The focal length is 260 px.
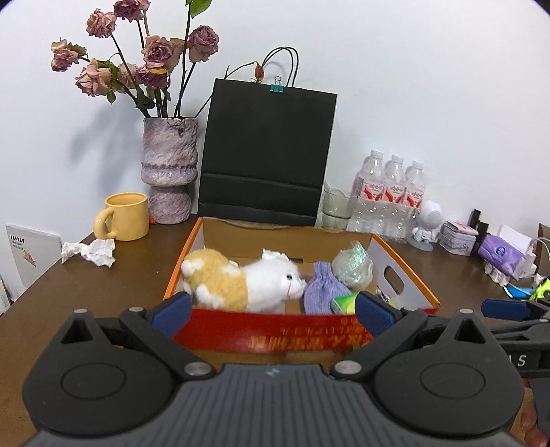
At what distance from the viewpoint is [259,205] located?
21.09 inches

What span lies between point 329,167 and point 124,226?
19.32 inches

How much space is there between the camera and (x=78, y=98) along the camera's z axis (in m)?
0.515

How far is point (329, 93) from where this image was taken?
0.445 m

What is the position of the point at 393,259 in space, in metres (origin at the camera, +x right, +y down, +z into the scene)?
(0.202, 0.049, 0.398)

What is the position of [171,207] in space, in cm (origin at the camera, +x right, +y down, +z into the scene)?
(-23.0, -5.2, 54.2)

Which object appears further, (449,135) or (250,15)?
(449,135)

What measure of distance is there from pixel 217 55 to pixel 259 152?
11.23 inches

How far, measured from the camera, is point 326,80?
0.533 m

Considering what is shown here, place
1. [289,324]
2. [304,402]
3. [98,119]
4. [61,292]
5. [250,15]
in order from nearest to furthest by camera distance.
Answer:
1. [304,402]
2. [289,324]
3. [61,292]
4. [250,15]
5. [98,119]

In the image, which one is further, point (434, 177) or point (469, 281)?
point (434, 177)

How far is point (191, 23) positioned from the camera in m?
0.459

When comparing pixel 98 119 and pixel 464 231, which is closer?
pixel 98 119

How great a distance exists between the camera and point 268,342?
0.257 meters

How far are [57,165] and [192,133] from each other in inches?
20.99

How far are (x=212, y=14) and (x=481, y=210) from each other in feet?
3.288

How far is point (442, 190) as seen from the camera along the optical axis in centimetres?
64.0

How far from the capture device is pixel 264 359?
0.856ft

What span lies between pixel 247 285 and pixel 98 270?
28.4 centimetres

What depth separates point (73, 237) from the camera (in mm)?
685

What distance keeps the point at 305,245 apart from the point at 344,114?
0.346 m

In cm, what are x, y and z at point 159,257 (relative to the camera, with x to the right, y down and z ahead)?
(-20.5, 4.8, 42.7)

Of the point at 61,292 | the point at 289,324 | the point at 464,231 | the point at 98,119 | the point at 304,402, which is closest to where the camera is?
the point at 304,402
